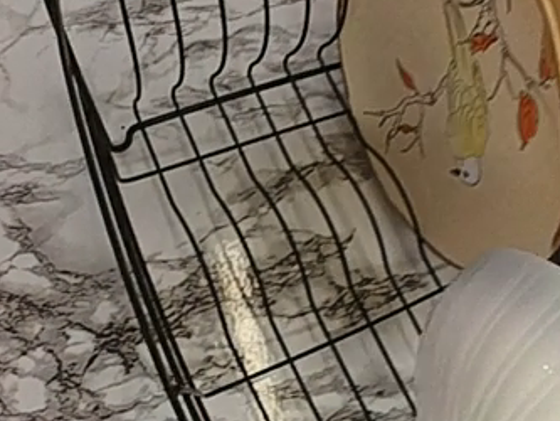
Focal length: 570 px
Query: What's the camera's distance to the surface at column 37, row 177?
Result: ~35.4 cm
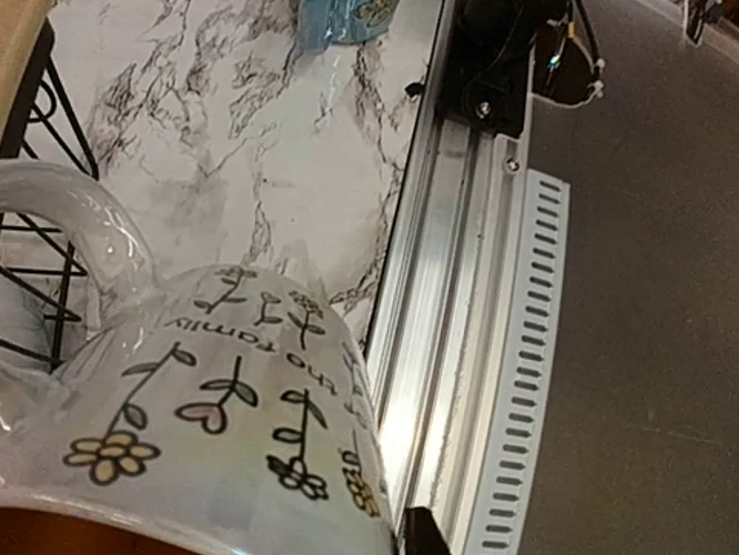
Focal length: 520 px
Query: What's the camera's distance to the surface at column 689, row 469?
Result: ~34.1 cm
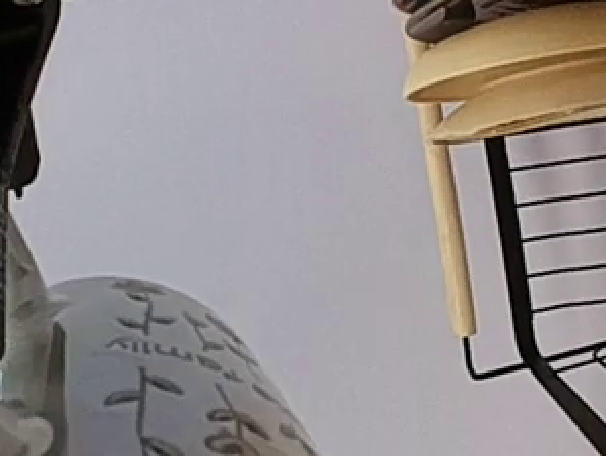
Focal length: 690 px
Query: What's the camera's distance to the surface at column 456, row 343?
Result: ~71.2 cm
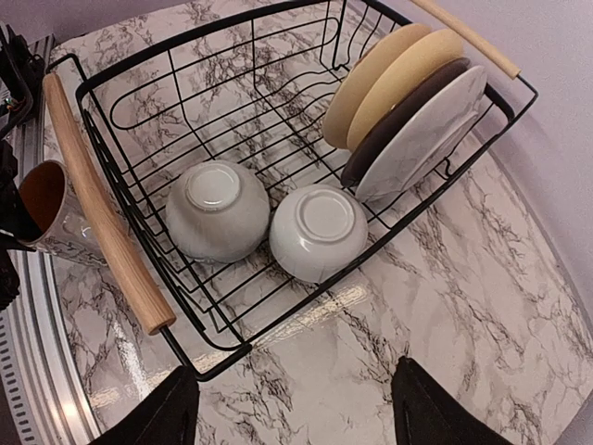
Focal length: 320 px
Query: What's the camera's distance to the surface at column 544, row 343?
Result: ~35.1 cm
